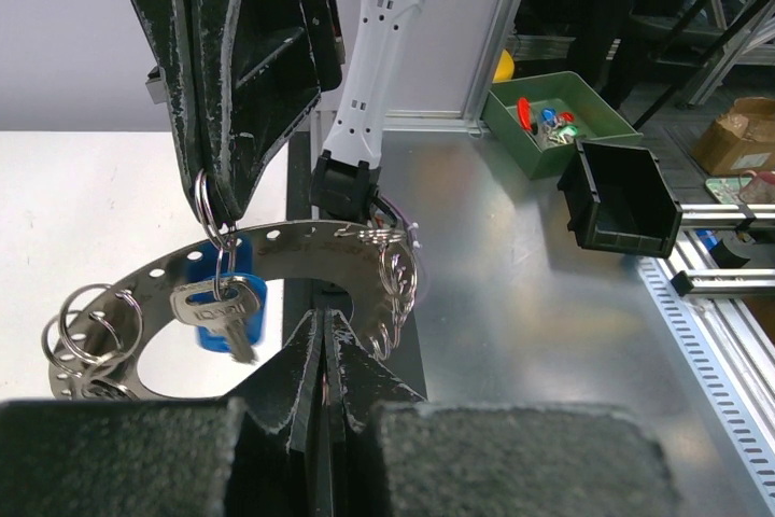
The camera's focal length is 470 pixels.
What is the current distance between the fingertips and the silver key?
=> 3.2cm.
